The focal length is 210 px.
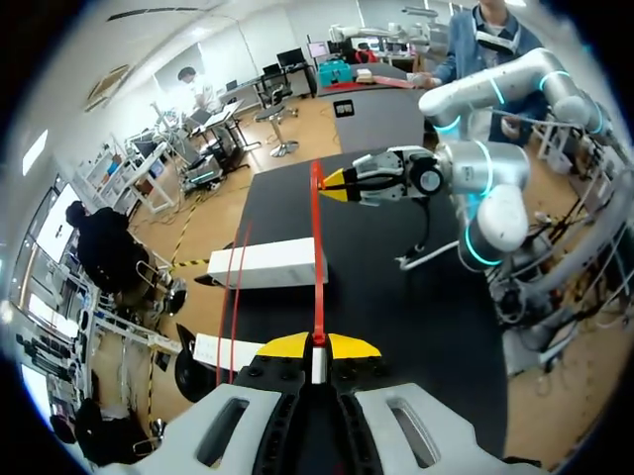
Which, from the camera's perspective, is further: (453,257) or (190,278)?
(190,278)

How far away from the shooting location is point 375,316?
426 mm

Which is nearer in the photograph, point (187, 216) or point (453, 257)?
point (453, 257)

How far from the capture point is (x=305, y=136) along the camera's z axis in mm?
2555

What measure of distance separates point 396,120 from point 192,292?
7.551ft

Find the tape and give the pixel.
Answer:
[317,248]

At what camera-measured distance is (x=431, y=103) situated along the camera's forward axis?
0.421m

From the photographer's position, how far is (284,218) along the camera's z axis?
0.648 metres

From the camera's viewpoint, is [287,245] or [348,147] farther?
[348,147]

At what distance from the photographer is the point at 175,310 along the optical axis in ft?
4.863

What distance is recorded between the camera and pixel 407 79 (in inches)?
51.16

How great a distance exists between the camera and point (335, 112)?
145.8cm

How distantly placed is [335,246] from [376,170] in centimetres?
28.5

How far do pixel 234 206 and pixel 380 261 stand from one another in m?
1.916

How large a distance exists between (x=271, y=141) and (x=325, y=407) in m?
3.082

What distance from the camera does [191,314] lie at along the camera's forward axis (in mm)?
1438

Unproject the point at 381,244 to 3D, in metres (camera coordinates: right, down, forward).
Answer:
(0.152, 0.001, 0.520)

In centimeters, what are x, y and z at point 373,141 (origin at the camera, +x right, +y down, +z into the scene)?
(46.3, -92.3, 166.6)
